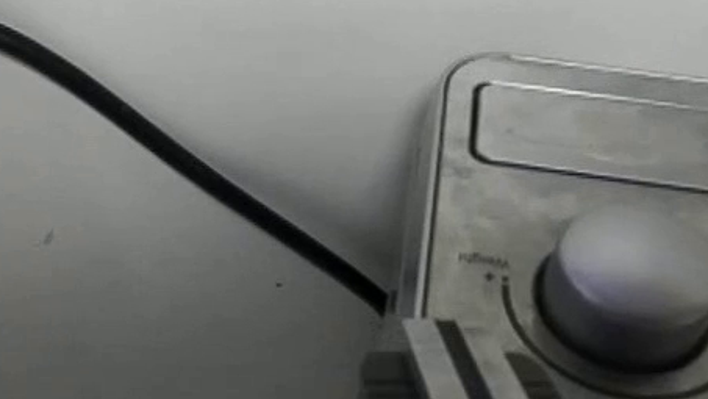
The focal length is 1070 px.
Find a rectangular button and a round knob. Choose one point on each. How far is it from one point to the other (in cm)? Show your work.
Rectangular button: pixel (546, 129), depth ≈ 23.8 cm
Round knob: pixel (630, 285), depth ≈ 19.4 cm
Gap in the image plane ≈ 3.4 cm
Depth gap = 23.8 - 19.4 = 4.4 cm
Total distance = √(gap in the image plane² + depth gap²) = √(3.4² + 4.4²) = 5.6 cm
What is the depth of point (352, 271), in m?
0.337
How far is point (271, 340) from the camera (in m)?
0.383
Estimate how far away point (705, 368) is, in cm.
19.6
